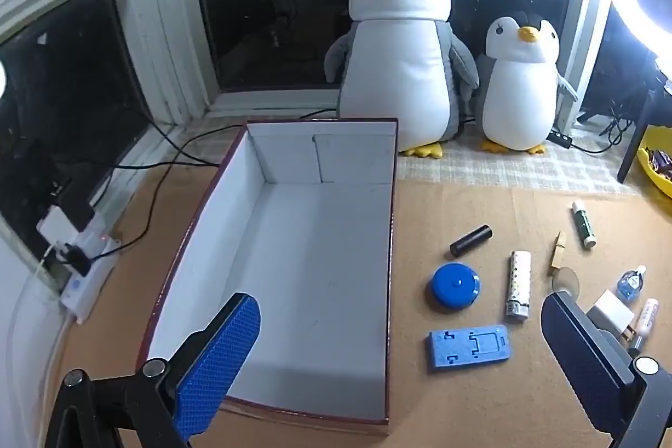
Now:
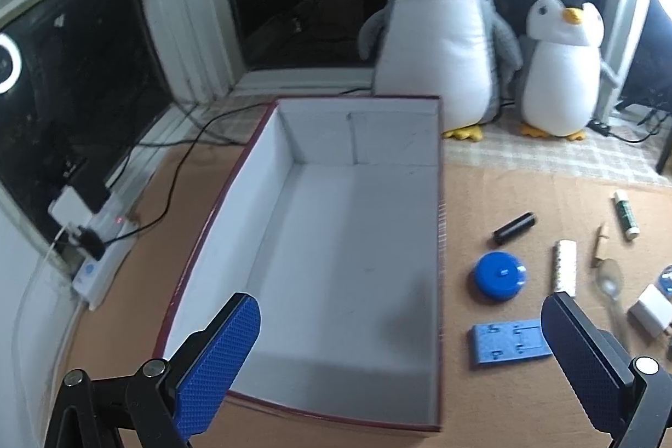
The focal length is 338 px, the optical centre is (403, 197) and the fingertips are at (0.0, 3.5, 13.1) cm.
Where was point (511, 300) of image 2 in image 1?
[467, 308]
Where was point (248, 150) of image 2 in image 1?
[222, 171]
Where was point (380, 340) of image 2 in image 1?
[343, 347]
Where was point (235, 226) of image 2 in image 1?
[209, 244]
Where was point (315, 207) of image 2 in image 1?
[283, 225]
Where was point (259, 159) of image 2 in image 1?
[231, 179]
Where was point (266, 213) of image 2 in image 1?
[237, 230]
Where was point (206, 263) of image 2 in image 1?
[183, 278]
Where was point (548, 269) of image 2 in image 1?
[504, 279]
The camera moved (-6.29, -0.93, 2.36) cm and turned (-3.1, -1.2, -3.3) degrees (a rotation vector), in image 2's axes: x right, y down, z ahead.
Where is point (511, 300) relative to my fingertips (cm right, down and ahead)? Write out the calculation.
Match in image 1: (467, 308)
Lens distortion: too large to triangulate
Depth by eye ≈ 30.1 cm
Right of the camera ≈ 10.4 cm
Down from the camera ≈ 9.9 cm
Offset = (right, down, depth) - fingertips = (10.4, 9.9, 30.1) - (0.0, 3.5, 13.1) = (10.4, 6.4, 17.0) cm
Between the fingers? no
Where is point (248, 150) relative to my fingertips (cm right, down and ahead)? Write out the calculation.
Match in image 1: (222, 171)
Lens distortion: too large to triangulate
Depth by eye ≈ 29.8 cm
Right of the camera ≈ -14.8 cm
Down from the camera ≈ -4.4 cm
Offset = (right, down, depth) - fingertips = (-14.8, -4.4, 29.8) - (0.0, 3.5, 13.1) = (-14.8, -7.9, 16.7) cm
Between the fingers? no
